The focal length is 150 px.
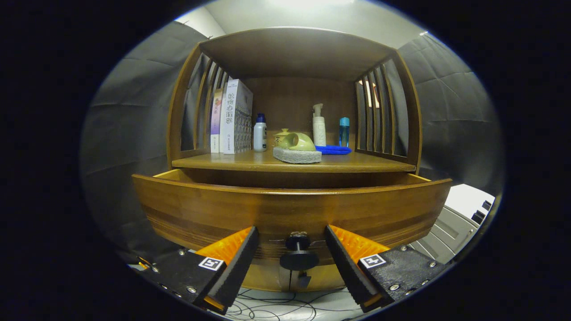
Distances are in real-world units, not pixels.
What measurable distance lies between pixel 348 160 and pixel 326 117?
0.33 metres

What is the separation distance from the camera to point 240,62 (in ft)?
1.18

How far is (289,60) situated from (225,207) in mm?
532

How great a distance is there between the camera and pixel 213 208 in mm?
138

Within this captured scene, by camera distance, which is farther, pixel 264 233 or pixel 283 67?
pixel 283 67

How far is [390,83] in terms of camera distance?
0.28 meters

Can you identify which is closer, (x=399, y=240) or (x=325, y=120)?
(x=399, y=240)

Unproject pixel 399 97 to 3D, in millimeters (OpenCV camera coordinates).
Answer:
(300, -216, 271)

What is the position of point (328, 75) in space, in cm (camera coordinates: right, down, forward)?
(15.7, -43.3, 47.9)

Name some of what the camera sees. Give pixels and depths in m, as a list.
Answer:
- drawer (290, 209): 0.138 m
- wooden countertop (361, 165): 0.238 m
- white pump bottle (318, 126): 0.479 m
- small white bottle (260, 133): 0.437 m
- dark round knob (298, 253): 0.105 m
- grey sponge-like block (297, 155): 0.250 m

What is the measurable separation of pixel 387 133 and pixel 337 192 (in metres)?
0.35

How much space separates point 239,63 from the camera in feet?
1.21

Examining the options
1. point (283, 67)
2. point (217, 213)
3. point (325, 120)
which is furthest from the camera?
point (325, 120)

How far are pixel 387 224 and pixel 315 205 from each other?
0.11 m

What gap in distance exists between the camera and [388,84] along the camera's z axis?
284 mm

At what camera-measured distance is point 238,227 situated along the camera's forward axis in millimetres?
142

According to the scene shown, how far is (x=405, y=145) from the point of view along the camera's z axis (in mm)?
286

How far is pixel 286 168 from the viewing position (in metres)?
0.24
